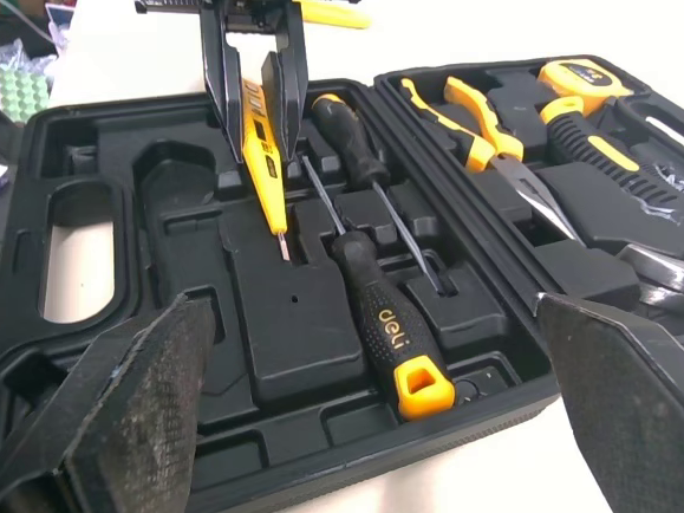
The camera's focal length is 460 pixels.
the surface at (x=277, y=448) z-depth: 6 in
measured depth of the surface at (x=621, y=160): 10 in
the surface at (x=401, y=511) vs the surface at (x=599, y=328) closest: The surface at (x=599, y=328)
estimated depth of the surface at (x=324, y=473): 5 in
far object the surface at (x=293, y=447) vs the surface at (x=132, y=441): The surface at (x=293, y=447)
